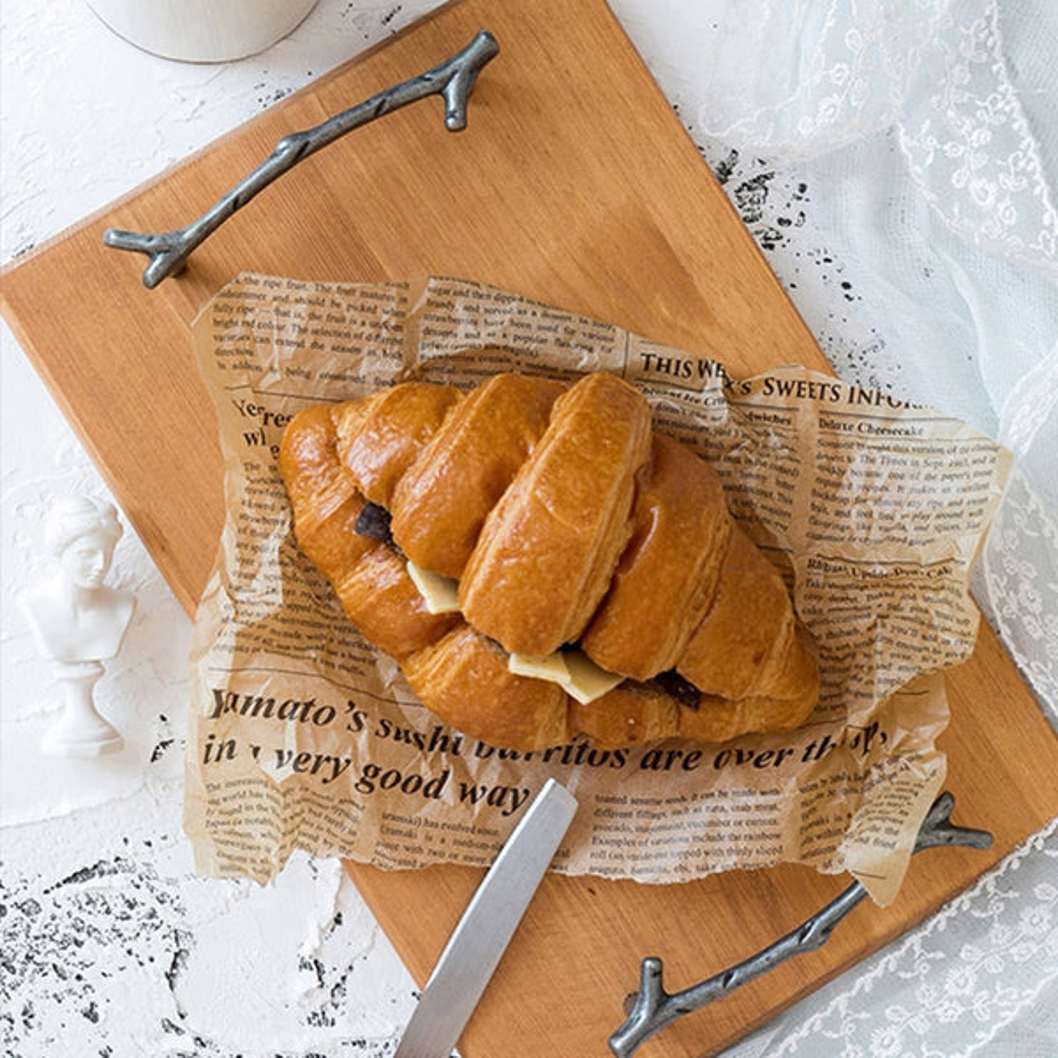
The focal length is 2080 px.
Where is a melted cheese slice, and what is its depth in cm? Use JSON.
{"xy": [529, 665], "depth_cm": 56.7}
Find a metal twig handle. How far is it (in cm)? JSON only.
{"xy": [304, 147], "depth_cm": 57.9}
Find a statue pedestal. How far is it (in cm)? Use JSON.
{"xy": [80, 715], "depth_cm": 64.7}
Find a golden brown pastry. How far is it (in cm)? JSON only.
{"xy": [549, 565], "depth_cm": 54.7}
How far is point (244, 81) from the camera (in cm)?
65.1
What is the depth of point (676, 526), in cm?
56.1
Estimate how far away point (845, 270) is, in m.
0.649
